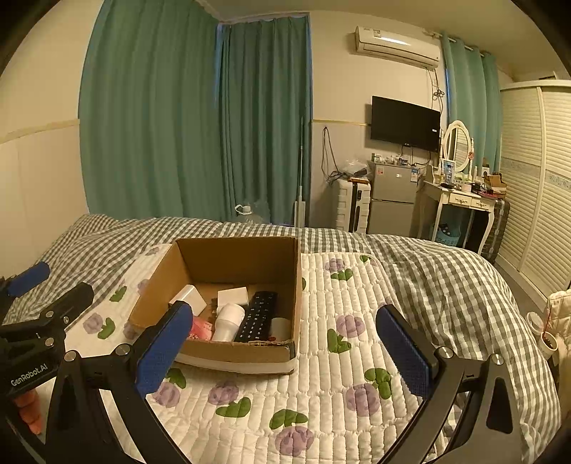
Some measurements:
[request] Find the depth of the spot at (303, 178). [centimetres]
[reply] ~212.7 centimetres.
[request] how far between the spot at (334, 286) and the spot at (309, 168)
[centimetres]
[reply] ~183.2 centimetres.
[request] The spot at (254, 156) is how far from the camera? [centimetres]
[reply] ~212.2 centimetres.
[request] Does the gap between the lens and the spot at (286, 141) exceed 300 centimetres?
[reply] No.
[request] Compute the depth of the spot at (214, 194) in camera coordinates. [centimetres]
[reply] ~205.3 centimetres.
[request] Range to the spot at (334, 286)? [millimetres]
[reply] ~397 millimetres.
